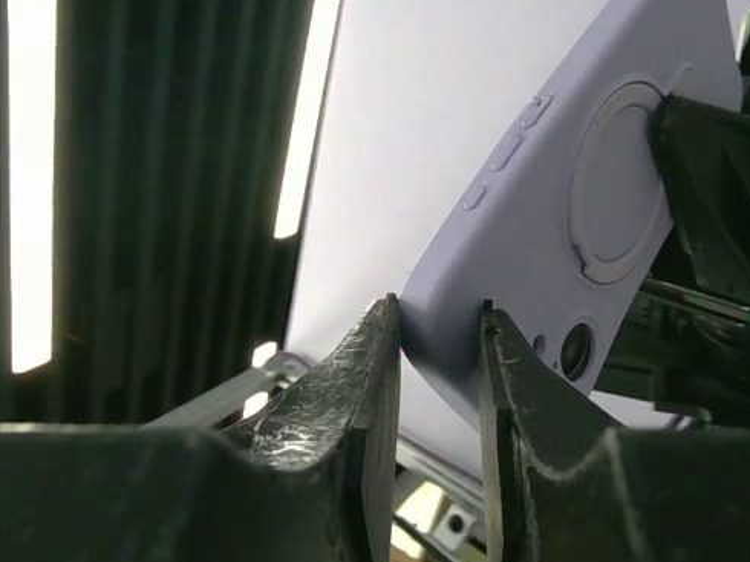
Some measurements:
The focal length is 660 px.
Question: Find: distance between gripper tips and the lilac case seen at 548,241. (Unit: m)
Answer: 0.034 metres.

